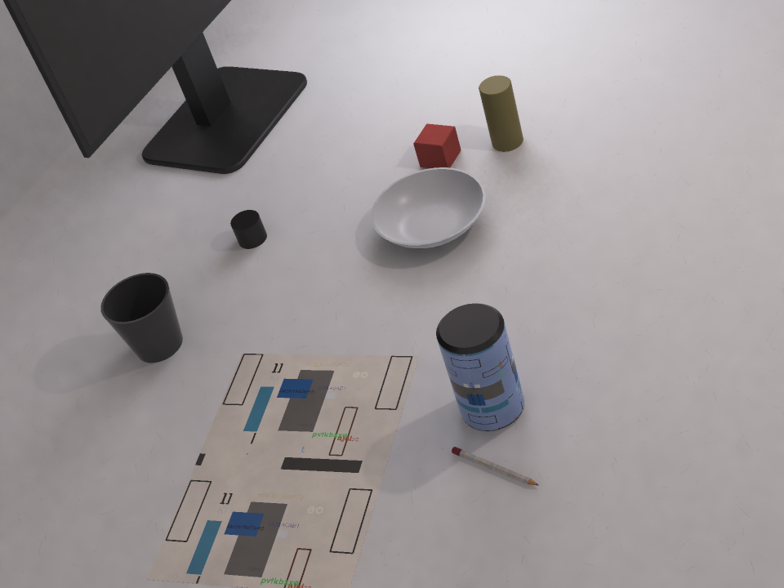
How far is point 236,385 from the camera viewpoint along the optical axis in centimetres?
139.9

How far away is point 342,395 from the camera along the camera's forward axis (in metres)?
1.349

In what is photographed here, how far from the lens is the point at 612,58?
1668 mm

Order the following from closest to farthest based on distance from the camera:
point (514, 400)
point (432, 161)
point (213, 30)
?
point (514, 400), point (432, 161), point (213, 30)

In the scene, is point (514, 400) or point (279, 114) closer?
point (514, 400)

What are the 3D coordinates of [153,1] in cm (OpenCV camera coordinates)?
(-30.2, -37.0, 160.6)

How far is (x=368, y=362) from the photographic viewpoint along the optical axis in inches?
54.16

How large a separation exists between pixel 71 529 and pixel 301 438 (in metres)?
0.254

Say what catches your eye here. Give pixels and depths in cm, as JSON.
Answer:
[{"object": "can", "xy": [481, 366], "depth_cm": 119.6}, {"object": "cup", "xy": [151, 329], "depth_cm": 141.5}]

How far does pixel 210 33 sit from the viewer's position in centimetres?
197.2

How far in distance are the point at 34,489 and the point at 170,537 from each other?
0.622ft

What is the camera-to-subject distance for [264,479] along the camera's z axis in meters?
1.292

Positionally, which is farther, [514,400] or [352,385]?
[352,385]

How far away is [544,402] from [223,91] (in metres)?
0.747

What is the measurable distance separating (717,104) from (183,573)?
84.3 centimetres

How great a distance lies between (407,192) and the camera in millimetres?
1542

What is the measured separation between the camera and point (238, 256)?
61.45 inches

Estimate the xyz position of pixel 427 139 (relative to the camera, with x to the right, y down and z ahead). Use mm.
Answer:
(44, -191, 1571)
